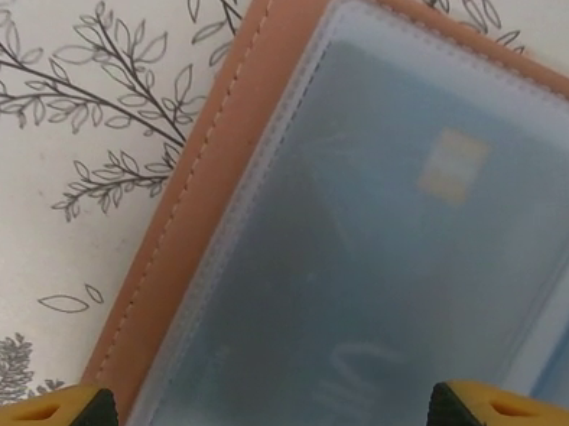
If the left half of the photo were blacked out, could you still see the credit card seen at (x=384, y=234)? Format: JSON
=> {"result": "yes"}
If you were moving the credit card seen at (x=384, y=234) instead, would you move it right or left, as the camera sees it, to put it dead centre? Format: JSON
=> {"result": "left"}
